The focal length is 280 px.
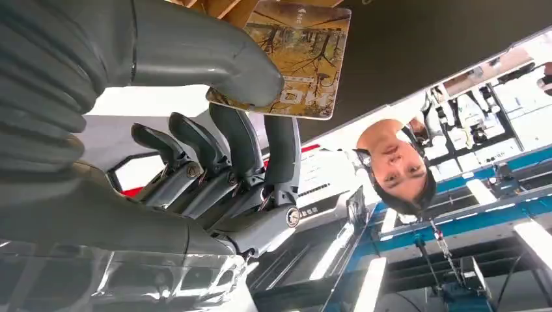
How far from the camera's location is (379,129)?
0.846 metres

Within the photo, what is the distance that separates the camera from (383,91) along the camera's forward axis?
10.82 inches

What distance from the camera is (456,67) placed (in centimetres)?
24.8

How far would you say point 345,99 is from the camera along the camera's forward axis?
291mm

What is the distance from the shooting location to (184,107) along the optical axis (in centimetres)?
68.3

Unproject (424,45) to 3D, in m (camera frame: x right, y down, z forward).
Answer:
(0.139, -0.106, 0.262)

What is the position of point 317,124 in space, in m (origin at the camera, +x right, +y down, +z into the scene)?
(0.044, -0.036, 0.302)

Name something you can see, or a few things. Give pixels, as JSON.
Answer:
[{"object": "card", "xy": [295, 59]}]

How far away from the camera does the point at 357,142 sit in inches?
35.37

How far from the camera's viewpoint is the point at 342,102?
0.959 ft

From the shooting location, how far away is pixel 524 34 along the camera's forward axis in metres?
0.230
